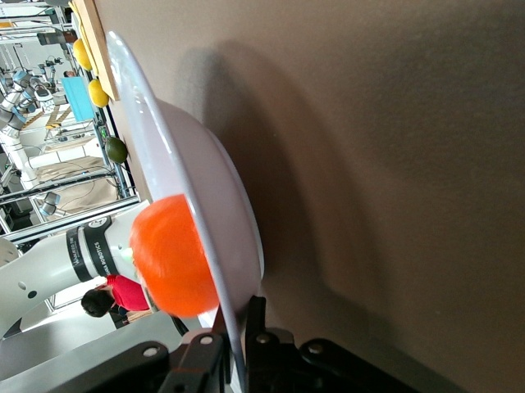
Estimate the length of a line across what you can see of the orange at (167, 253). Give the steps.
Actual span ≈ 6.5 cm
Edges: (151, 205), (189, 316)
Span in pixels = sqrt((189 - 151)^2 + (316 - 205)^2) = 117 px
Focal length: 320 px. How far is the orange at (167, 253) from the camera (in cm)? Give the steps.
Distance from the camera = focal length * actual span / span in pixels = 320 * 6.5 / 117 = 17.8 cm
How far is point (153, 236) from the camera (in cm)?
16.5
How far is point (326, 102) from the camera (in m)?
0.101
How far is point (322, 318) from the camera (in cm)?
14.8
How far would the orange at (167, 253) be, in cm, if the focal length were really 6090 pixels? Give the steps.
Distance from the camera = focal length * actual span / span in pixels = 6090 * 6.5 / 117 = 338.3 cm
